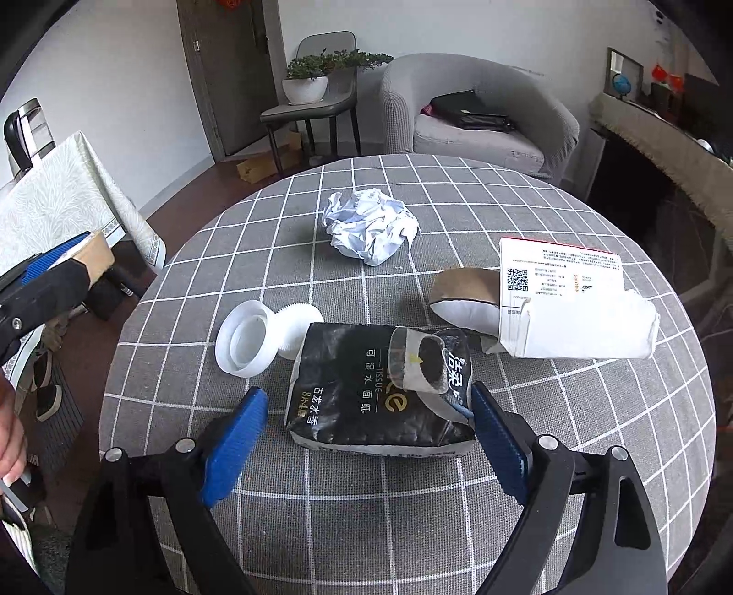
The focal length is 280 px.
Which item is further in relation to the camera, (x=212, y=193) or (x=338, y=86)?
(x=212, y=193)

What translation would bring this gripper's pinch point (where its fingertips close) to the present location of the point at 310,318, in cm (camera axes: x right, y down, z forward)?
(-3.1, -3.1, 2.0)

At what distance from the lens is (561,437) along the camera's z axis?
0.10m

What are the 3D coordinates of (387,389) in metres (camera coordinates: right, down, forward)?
(0.008, 0.030, 0.103)

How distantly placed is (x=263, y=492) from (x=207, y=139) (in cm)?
250.4

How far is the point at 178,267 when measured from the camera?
0.20 m

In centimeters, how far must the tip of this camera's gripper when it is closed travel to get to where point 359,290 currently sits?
6.1

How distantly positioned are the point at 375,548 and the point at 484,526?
46mm

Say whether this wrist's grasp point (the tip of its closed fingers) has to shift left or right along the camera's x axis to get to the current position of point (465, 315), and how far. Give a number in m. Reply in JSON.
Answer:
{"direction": "right", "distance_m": 0.047}

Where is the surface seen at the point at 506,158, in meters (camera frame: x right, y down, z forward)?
(0.480, -0.514, 0.774)

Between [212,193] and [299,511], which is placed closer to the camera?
[299,511]

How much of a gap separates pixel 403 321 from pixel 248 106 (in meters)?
2.71

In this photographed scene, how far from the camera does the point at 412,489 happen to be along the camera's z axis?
98mm

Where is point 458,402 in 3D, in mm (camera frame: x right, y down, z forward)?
(34, 35, 97)

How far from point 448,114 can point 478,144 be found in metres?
0.27

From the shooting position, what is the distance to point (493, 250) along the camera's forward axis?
0.604 ft

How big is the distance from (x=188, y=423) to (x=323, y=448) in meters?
0.08

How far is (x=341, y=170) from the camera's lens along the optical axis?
0.28 m

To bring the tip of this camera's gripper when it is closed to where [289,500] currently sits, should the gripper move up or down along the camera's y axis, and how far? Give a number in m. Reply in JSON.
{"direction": "down", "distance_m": 0.045}

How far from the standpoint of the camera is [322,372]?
110 millimetres

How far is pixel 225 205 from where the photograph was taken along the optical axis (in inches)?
52.59

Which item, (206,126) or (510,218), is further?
(206,126)

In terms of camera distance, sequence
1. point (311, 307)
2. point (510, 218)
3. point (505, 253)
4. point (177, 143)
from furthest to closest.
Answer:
point (177, 143) > point (510, 218) > point (311, 307) > point (505, 253)

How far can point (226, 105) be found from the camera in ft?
5.46

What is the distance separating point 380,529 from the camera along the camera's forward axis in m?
0.09

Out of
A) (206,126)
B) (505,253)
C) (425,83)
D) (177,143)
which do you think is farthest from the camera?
(206,126)

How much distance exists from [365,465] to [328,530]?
3.4 centimetres
